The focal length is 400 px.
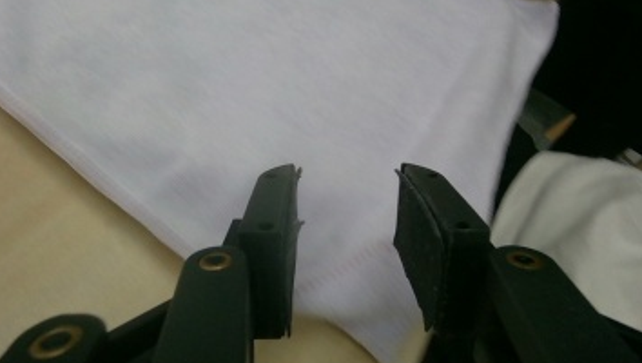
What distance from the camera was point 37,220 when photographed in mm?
137

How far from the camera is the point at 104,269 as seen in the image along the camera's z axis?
136 mm

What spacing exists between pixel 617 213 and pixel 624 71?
0.222 metres

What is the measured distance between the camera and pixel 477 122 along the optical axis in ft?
0.789

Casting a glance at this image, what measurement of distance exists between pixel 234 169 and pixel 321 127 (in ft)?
0.173

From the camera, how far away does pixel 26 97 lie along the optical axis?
0.517ft

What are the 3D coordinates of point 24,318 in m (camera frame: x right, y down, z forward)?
(-0.093, 0.043, 0.121)

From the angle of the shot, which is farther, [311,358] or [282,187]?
[311,358]

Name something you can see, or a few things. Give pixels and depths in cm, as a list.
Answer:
- towel (243, 64): 20.7 cm
- person (595, 227): 27.2 cm

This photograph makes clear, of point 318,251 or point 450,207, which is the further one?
point 318,251

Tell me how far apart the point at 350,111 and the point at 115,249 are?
0.133 metres

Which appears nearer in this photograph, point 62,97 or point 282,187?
point 282,187

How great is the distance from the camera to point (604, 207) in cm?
28.7

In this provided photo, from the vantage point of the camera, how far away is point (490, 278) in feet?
0.229

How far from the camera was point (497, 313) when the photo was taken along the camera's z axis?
2.65 inches

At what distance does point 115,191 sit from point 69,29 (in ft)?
0.300

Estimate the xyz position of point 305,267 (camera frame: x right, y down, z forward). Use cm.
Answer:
(-0.6, 3.5, 16.1)

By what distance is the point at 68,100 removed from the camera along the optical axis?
163 mm
